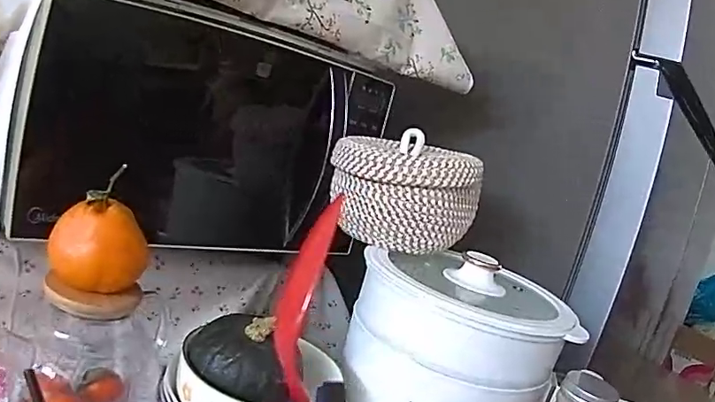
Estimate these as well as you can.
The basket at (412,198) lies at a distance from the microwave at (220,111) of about 216 mm.
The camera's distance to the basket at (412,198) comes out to 513 mm.
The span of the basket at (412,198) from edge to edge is 156 mm.
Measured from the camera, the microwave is 547 mm away.
